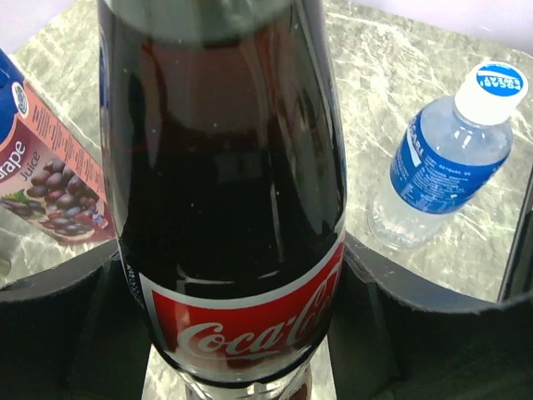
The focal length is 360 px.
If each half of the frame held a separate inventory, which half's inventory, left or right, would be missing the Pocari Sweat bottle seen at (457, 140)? Left.
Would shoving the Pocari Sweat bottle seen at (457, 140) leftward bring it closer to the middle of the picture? Yes.
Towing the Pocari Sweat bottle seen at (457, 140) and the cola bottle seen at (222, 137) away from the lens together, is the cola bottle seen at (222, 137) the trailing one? Yes.
